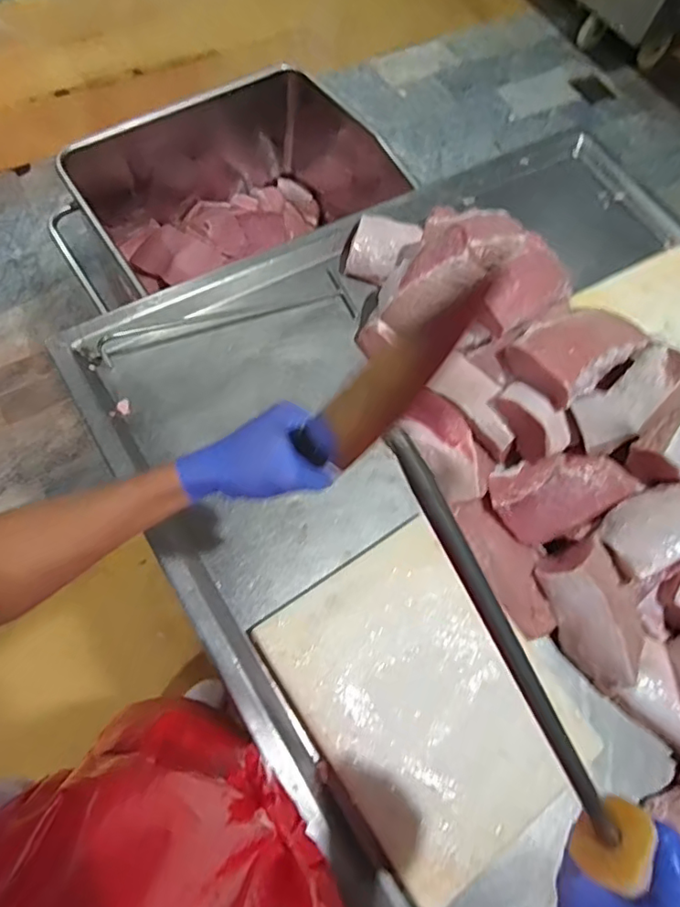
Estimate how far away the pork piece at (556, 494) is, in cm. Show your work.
Edge pixels: (495, 514), (635, 478)
Physical size ≈ 20.4 cm
Apparent size = √((635 − 495)² + (514 − 478)²) = 145 px
Focal length ≈ 560 px
Depth = focal length × physical size ÷ apparent size = 560 × 20.4 ÷ 145 = 78.8 cm
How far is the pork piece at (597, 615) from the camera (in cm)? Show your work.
Edge pixels: (570, 545), (620, 689)
Physical size ≈ 20.0 cm
Apparent size = √((620 − 570)² + (689 − 545)²) = 152 px
Depth = focal length × physical size ÷ apparent size = 560 × 20.0 ÷ 152 = 73.7 cm
